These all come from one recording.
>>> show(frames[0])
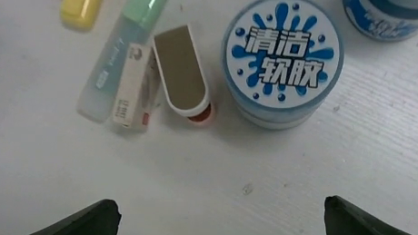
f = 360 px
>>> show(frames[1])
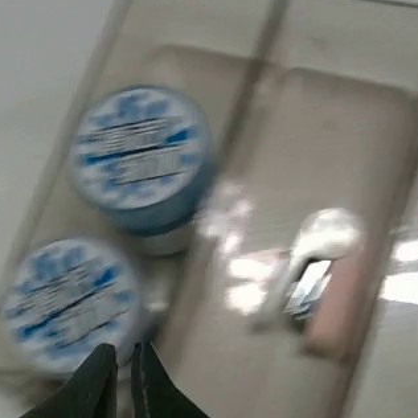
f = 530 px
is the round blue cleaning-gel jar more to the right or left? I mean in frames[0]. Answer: right
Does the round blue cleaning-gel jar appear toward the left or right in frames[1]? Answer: left
